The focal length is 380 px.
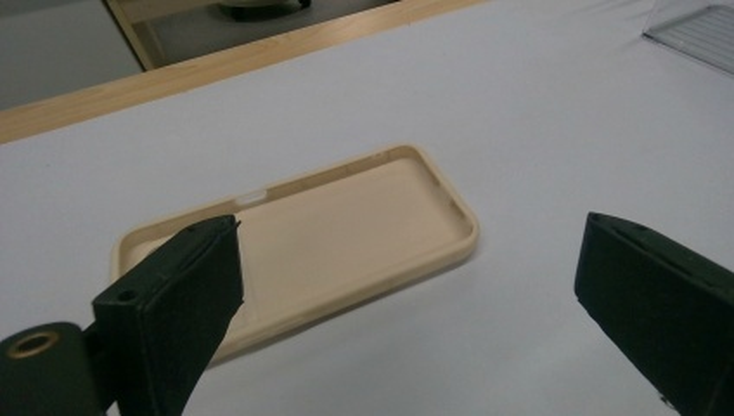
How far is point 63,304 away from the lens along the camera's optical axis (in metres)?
0.180

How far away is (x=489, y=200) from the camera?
0.202 m

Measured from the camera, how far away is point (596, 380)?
14.1 cm

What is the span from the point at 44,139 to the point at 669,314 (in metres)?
0.357

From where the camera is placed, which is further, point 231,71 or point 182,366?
point 231,71

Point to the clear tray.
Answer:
(691, 30)

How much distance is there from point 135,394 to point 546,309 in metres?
0.153

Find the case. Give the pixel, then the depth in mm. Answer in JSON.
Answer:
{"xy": [347, 234], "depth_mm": 195}

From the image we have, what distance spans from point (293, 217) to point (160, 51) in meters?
1.737

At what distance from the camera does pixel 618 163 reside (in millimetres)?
212

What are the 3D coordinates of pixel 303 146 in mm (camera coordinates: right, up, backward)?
(-41, 40, -243)

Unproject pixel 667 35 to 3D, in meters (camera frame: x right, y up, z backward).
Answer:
(0.233, 0.134, -0.290)

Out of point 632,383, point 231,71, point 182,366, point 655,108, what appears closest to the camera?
point 182,366

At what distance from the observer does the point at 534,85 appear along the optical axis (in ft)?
0.880

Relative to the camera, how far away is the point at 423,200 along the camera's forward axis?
0.206 m

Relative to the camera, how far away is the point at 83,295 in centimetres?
18.2

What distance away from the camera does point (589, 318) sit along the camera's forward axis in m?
0.157

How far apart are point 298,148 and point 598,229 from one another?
0.189m

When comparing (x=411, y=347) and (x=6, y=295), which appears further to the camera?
(x=6, y=295)
